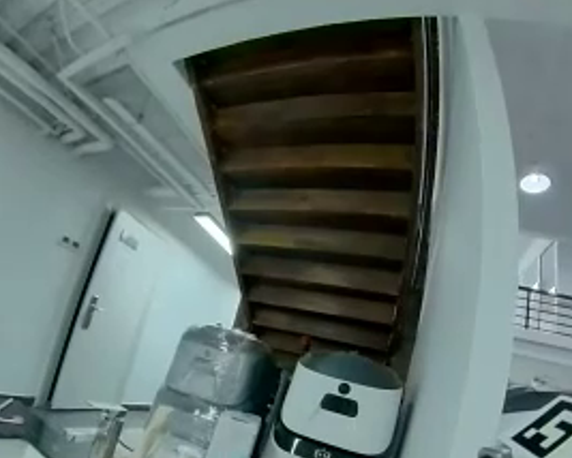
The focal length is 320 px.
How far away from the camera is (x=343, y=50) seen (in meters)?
1.65

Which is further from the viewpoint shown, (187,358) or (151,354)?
(151,354)

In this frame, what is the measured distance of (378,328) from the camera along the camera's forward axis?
252.6cm

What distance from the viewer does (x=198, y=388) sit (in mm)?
1557

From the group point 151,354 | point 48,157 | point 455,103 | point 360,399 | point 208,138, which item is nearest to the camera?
point 360,399

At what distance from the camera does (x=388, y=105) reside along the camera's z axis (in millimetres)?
1708

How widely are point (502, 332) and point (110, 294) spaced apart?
119.60 inches

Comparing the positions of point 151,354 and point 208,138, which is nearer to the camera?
point 208,138

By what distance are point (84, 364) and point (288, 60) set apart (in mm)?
2924

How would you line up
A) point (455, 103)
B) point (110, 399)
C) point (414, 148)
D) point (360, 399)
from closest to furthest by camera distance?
point (360, 399) < point (455, 103) < point (414, 148) < point (110, 399)

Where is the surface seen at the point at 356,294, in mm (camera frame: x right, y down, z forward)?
(545, 478, 2467)

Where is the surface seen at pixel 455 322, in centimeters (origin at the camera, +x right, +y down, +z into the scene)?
(55.2, 27.1, 99.6)

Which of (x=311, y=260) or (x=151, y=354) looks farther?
(x=151, y=354)

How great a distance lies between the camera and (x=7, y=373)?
1.76 m

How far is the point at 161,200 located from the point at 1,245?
6.299 feet

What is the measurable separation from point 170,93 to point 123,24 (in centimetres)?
50.4

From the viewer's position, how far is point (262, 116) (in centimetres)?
193.5

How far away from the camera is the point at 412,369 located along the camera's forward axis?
2073 mm

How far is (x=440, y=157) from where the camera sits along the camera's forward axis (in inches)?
82.71

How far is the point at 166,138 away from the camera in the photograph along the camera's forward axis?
2712 millimetres

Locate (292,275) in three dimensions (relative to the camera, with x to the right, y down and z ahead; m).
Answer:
(0.053, 0.336, 2.417)

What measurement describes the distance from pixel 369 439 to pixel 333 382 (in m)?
0.30

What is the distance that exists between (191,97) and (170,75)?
193 millimetres
